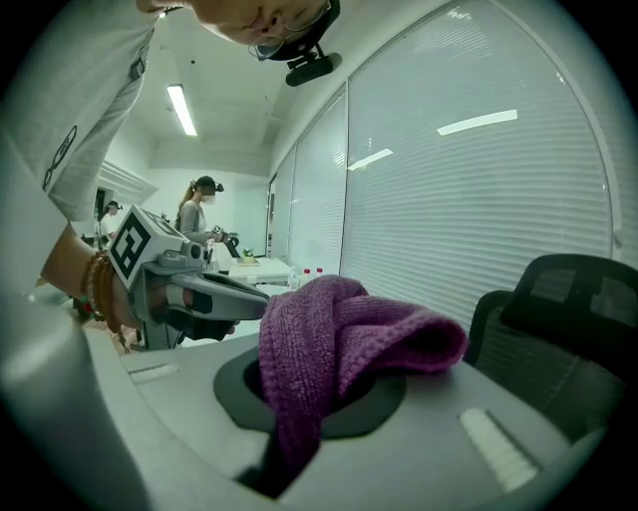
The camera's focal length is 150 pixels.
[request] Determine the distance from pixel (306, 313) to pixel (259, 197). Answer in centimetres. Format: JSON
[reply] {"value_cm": 407.7}
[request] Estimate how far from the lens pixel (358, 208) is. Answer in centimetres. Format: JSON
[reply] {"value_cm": 81.8}
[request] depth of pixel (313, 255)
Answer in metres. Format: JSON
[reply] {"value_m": 1.326}
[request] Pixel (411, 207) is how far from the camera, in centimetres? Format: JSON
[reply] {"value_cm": 53.5}
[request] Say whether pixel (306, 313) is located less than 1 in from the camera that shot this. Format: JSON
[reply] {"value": false}
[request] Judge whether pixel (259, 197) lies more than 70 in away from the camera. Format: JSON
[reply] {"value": true}
